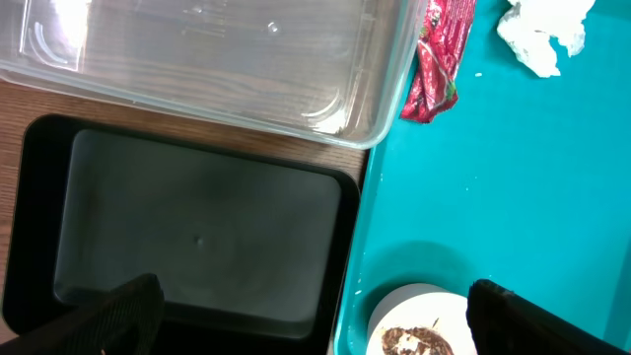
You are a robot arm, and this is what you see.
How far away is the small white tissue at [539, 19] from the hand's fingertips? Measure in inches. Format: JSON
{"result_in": 12.2}

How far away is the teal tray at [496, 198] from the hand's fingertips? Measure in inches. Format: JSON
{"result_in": 11.1}

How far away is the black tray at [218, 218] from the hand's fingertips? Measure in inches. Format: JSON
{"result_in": 9.0}

